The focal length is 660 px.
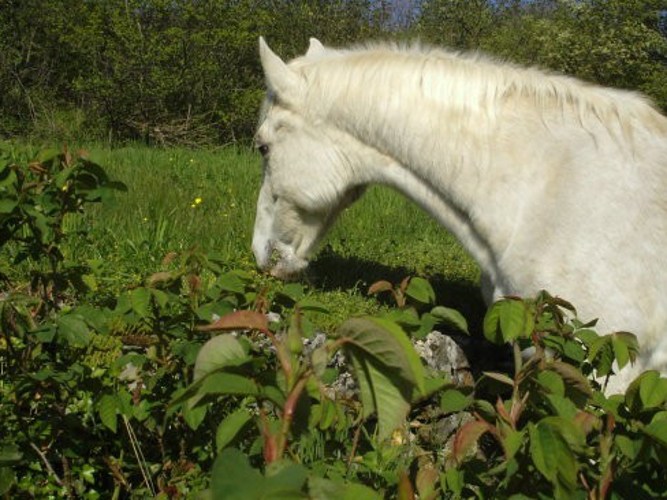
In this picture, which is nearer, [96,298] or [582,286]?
[582,286]

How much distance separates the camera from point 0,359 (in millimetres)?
2585

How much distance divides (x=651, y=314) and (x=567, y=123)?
89 cm

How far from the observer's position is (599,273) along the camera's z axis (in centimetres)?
255

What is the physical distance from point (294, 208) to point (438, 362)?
45.0 inches

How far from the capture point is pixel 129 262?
4.09 m

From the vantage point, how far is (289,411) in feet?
2.51

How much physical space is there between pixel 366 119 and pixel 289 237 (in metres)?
0.85

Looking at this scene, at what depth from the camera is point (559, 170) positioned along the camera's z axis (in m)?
2.75

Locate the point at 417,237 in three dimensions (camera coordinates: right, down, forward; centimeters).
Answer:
(73, -12, 575)

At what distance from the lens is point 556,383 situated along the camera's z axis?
1.17 m

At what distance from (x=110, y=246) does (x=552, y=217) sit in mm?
2949

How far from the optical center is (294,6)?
1318cm

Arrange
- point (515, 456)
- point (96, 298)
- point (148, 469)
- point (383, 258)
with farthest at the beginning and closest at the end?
point (383, 258) → point (96, 298) → point (148, 469) → point (515, 456)

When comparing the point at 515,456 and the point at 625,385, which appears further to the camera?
the point at 625,385

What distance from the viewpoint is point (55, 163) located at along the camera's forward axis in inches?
71.3

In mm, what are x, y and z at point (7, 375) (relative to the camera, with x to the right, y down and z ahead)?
(-1105, 423, 2244)

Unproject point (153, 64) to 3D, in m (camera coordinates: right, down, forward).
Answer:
(-3.07, -3.17, 11.12)

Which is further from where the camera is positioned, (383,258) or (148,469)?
(383,258)

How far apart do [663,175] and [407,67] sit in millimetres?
1229

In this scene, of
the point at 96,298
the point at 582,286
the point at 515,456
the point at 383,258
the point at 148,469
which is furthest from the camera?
the point at 383,258

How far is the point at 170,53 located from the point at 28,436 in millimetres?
10378

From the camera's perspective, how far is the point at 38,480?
200 centimetres
